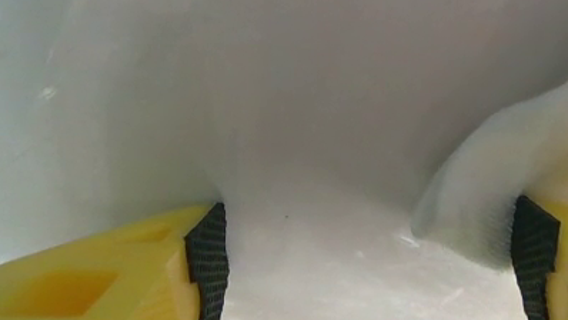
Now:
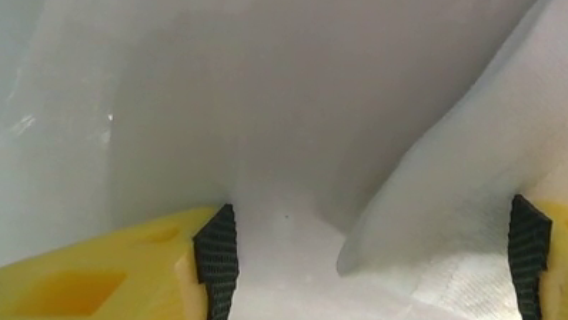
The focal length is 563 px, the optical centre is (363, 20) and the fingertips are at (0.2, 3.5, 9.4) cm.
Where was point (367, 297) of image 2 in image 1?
[418, 278]
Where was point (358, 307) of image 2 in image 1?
[409, 288]
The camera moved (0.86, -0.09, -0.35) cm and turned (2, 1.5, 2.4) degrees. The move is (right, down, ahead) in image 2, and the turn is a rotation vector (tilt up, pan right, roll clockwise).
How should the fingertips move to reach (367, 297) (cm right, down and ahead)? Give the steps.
Same point in image 1: (418, 278)
Lens distortion: small
With the camera's turn undone = (418, 278) rotated by (-2, -1.5, -2.4) degrees = (415, 299)
Parallax in x = 415 - 367 = 48 px
Pixels from centre = 415 - 363 = 52 px
Depth = (focal length * move right - pixels from centre * move ahead) / parallax = (563 * 0.86 - 52 * (-0.35)) / 48 = (484.18 - (-18.2)) / 48 = 502.38 / 48 = 10.5 cm
Right of the camera = (x - centre x) * depth / focal length = (367 - 363) * 10.5 / 563 = 0.1 cm
Down from the camera = (y - centre y) * depth / focal length = (297 - 20) * 10.5 / 563 = 5.2 cm
From the fingertips = (right, down, depth) - fingertips = (0.1, 5.2, 10.5) - (0.2, 3.5, 9.4) = (-0.1, 1.7, 1.1) cm
Would the fingertips close on that exact spot? no
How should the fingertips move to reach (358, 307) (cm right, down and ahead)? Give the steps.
Same point in image 1: (409, 288)
Lens distortion: small
With the camera's turn undone = (409, 288) rotated by (-2, -1.5, -2.4) degrees = (407, 310)
Parallax in x = 407 - 358 = 49 px
Pixels from centre = 407 - 363 = 44 px
Depth = (focal length * move right - pixels from centre * move ahead) / parallax = (563 * 0.86 - 44 * (-0.35)) / 49 = (484.18 - (-15.4)) / 49 = 499.58 / 49 = 10.2 cm
Right of the camera = (x - centre x) * depth / focal length = (358 - 363) * 10.2 / 563 = -0.1 cm
Down from the camera = (y - centre y) * depth / focal length = (307 - 20) * 10.2 / 563 = 5.2 cm
From the fingertips = (right, down, depth) - fingertips = (-0.1, 5.2, 10.2) - (0.2, 3.5, 9.4) = (-0.3, 1.7, 0.8) cm
Would the fingertips close on that exact spot? no
